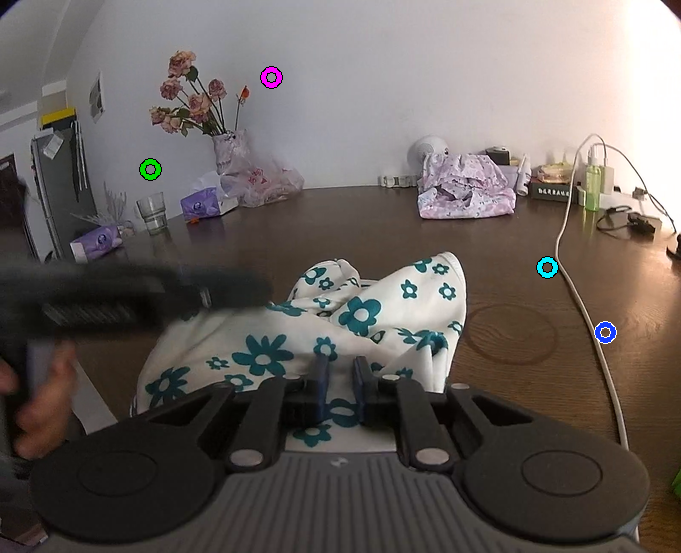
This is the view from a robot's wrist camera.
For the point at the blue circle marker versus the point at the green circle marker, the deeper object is the point at the green circle marker.
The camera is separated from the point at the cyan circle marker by 0.297 m.
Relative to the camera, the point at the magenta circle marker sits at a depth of 0.820 m.
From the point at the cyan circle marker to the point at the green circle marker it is 1.819 m.
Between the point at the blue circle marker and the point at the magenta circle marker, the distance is 1.038 m.
